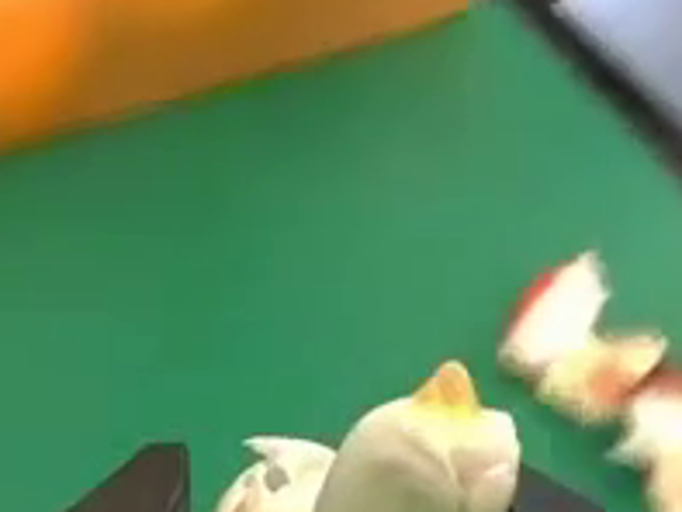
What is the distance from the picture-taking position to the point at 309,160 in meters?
0.343

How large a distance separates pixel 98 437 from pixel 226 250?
6.9 centimetres

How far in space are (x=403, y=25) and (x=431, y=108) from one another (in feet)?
0.126

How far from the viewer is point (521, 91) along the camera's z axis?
375 millimetres

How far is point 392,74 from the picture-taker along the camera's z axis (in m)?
0.373

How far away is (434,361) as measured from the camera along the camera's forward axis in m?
0.301

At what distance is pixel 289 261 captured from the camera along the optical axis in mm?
316

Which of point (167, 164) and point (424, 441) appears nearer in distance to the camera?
point (424, 441)

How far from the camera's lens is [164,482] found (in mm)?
91

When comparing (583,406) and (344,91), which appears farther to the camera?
(344,91)

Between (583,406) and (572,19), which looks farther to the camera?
(572,19)

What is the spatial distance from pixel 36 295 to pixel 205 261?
0.048 meters

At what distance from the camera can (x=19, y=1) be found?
0.290m

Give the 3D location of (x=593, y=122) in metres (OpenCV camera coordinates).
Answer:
(0.079, -0.042, 0.370)

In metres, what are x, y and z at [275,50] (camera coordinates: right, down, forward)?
(-0.022, -0.065, 0.360)

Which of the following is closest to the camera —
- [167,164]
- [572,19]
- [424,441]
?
[424,441]

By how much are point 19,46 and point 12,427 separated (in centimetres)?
10.5

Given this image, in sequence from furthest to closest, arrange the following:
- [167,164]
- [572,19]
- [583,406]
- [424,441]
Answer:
[572,19], [167,164], [583,406], [424,441]

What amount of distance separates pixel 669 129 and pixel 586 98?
2.8 cm

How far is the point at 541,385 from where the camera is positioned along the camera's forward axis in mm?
293

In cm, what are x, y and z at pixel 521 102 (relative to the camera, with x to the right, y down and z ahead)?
(5.7, -4.9, 37.1)

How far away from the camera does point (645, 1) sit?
177.1 centimetres
